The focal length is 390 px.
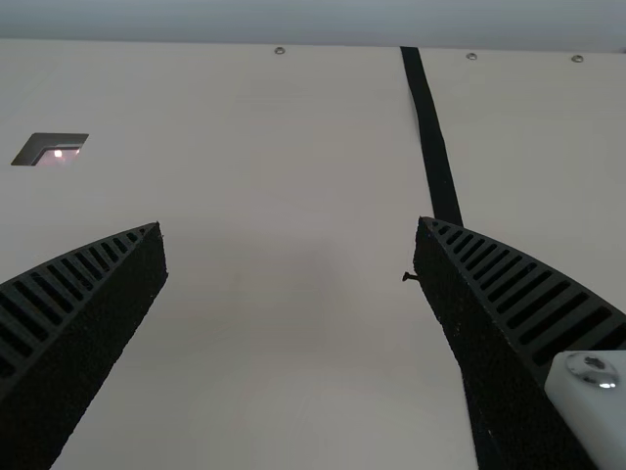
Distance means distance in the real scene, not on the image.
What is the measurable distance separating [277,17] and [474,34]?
0.280m

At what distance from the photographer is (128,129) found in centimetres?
41.8

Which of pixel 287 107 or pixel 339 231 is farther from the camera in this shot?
pixel 287 107

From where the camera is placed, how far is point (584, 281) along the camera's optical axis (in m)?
0.308

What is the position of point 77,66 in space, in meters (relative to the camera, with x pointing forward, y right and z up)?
(0.494, -0.307, 0.219)

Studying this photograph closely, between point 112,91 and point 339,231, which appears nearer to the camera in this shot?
point 339,231

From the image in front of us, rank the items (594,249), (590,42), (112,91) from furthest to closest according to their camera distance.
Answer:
1. (590,42)
2. (112,91)
3. (594,249)

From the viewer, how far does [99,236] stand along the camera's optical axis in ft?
1.096

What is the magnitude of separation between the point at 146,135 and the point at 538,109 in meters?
0.445

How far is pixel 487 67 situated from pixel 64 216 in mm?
517

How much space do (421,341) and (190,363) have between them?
16.5 cm

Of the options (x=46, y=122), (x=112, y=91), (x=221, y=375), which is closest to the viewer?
(x=221, y=375)

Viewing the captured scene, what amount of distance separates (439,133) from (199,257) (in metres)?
0.281

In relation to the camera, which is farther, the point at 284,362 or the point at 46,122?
the point at 46,122

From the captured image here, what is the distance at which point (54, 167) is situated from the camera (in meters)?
0.383

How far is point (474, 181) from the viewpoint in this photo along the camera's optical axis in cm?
37.2

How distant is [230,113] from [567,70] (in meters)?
0.434

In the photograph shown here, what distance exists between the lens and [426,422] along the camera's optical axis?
9.68 inches

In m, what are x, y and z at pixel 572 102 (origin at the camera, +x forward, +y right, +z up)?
(0.452, 0.308, 0.157)

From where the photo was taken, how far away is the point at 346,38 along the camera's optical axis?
1.814 ft

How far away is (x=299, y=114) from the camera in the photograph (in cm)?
43.5

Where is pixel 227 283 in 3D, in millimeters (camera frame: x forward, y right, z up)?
(306, -69, -39)

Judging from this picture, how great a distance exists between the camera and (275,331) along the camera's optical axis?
28.2cm
